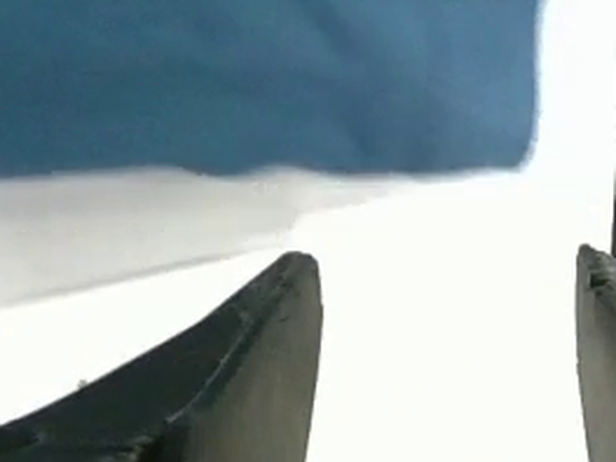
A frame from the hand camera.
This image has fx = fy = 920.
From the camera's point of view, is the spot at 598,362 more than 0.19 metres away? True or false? False
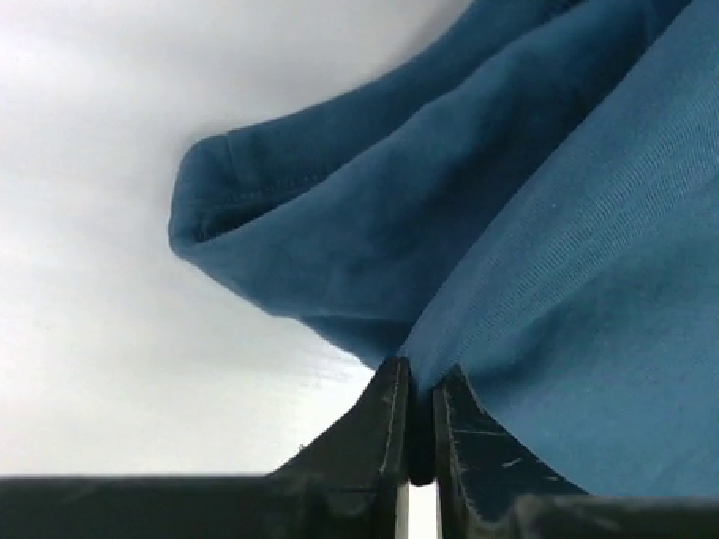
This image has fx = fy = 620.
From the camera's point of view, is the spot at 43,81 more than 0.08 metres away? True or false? True
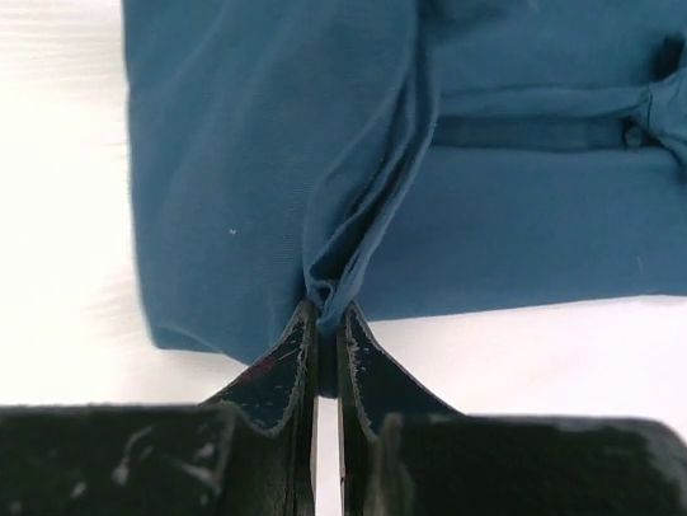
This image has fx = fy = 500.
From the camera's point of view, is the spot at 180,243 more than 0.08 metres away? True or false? True
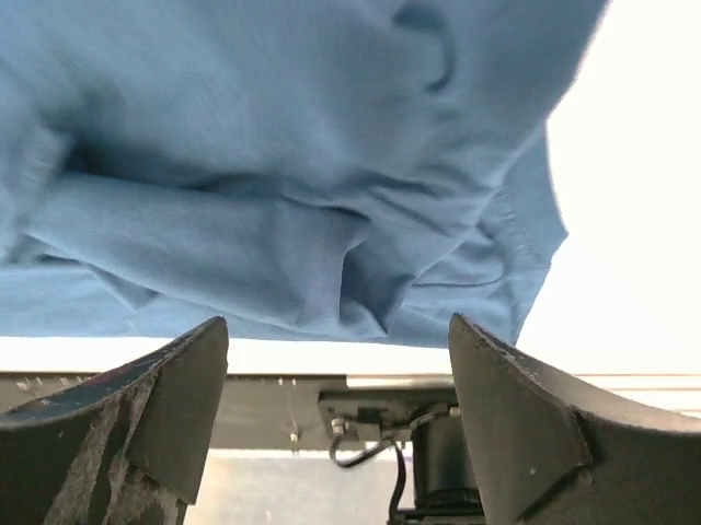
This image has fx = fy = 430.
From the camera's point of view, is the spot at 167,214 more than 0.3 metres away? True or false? False
